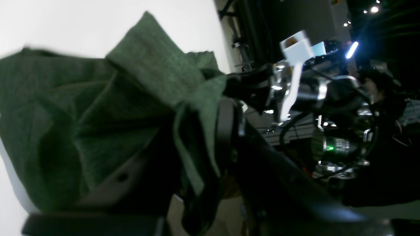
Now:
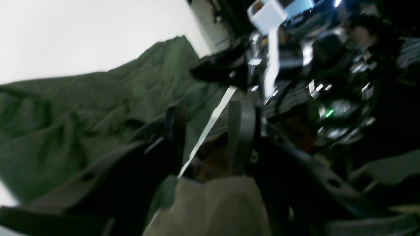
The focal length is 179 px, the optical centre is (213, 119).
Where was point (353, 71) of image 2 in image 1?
[360, 113]
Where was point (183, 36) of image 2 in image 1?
[212, 52]
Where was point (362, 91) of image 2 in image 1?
[364, 132]
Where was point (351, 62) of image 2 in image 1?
[360, 105]
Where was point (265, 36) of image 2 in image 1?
[290, 67]
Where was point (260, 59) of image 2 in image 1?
[281, 86]
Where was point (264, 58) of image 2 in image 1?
[285, 86]
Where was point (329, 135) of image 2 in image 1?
[327, 168]
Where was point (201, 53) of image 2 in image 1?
[223, 70]
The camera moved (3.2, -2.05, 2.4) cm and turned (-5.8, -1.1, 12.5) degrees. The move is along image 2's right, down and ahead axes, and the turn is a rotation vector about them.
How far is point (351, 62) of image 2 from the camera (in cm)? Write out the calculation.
Match in image 1: (360, 105)
Lens distortion: small
With the camera's turn undone = (360, 105) rotated by (5.8, 1.1, -12.5) degrees = (360, 53)
Parallax in x = 360 - 351 = 9 px, too small to triangulate
Depth by eye ~ 24.8 cm
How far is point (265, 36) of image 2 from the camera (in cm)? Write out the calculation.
Match in image 1: (290, 67)
Lens distortion: small
With the camera's turn undone = (290, 67) rotated by (5.8, 1.1, -12.5) degrees = (282, 29)
Parallax in x = 282 - 265 = 17 px
Pixels from centre = 282 - 213 = 69 px
Depth = (focal length * move right - pixels from centre * move ahead) / parallax = (179 * 3.2 - 69 * 2.4) / 17 = (572.8 - 165.6) / 17 = 407.2 / 17 = 24.0 cm
